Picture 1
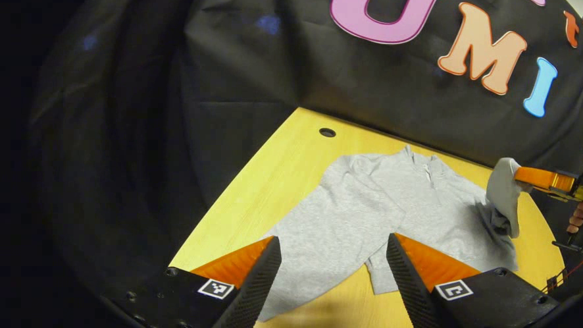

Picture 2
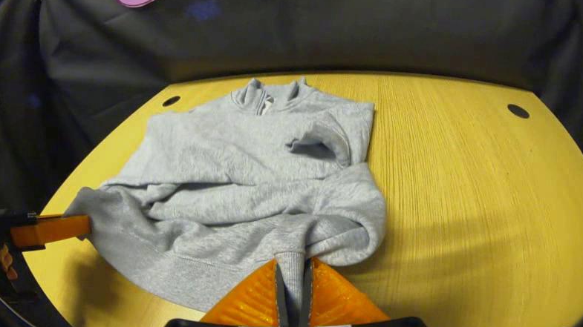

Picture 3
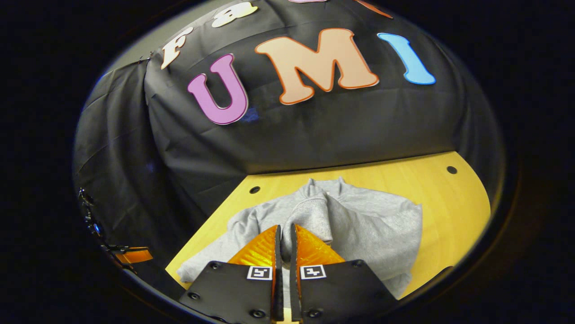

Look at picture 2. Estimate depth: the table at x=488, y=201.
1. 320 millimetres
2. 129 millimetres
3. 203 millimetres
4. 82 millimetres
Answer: 3.
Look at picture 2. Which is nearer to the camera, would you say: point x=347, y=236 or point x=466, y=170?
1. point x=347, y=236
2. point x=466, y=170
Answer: 1.
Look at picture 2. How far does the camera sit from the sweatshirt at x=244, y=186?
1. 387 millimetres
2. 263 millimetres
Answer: 2.
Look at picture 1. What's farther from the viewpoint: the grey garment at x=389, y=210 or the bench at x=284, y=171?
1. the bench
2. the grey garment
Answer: 1.
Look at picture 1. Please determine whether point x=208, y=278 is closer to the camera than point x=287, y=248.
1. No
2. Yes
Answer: 2.
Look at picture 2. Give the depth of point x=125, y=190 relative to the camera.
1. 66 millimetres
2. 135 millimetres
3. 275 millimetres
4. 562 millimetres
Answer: 3.
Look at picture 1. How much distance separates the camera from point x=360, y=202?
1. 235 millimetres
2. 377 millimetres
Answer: 2.
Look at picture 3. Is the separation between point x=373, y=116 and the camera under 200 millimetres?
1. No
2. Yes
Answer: 1.
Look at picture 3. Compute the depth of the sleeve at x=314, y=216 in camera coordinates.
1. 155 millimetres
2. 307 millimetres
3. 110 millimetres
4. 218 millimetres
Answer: 1.
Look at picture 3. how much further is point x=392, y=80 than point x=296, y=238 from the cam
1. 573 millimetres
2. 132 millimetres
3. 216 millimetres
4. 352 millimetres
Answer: 3.
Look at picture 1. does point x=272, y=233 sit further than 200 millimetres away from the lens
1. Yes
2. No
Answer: 1.
